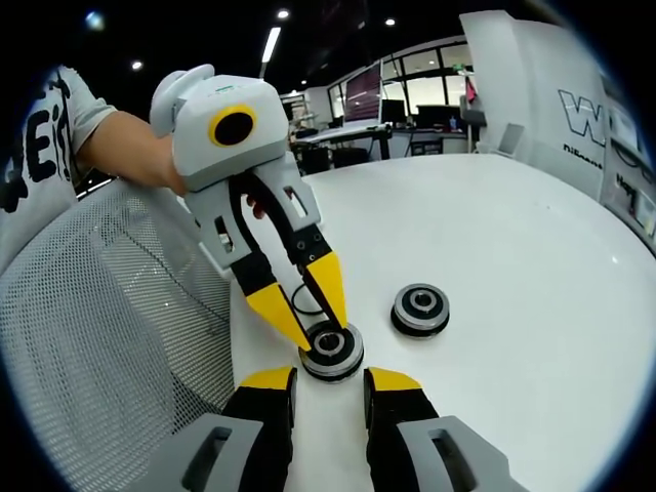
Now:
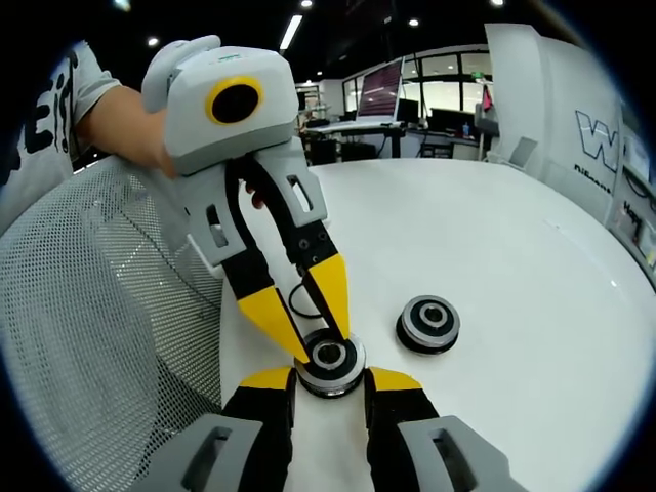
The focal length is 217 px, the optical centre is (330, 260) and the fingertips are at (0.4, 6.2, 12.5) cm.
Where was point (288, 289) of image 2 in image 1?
[291, 288]
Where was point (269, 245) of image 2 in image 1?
[271, 248]
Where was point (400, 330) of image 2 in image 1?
[393, 316]
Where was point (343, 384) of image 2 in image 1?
[342, 368]
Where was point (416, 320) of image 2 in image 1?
[407, 306]
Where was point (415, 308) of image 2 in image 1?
[406, 295]
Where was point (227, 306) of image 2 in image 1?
[235, 306]
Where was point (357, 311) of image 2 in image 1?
[353, 302]
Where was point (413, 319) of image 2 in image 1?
[405, 305]
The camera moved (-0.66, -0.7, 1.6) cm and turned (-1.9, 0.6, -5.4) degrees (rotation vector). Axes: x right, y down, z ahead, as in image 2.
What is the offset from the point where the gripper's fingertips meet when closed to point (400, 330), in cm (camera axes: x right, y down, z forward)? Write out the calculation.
Match in image 1: (393, 316)
Lens distortion: too large to triangulate
Depth ≈ 13.6 cm
Right of the camera ≈ 4.7 cm
Down from the camera ≈ 4.7 cm
Offset = (right, down, depth) - fingertips = (4.7, 4.7, 13.6) - (0.4, 6.2, 12.5) = (4.3, -1.5, 1.1) cm
Between the fingers? maybe
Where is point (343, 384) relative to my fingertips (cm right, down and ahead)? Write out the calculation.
Match in image 1: (342, 368)
Lens distortion: too large to triangulate
Depth ≈ 10.3 cm
Right of the camera ≈ 0.7 cm
Down from the camera ≈ 6.7 cm
Offset = (right, down, depth) - fingertips = (0.7, 6.7, 10.3) - (0.4, 6.2, 12.5) = (0.3, 0.5, -2.2) cm
Between the fingers? yes
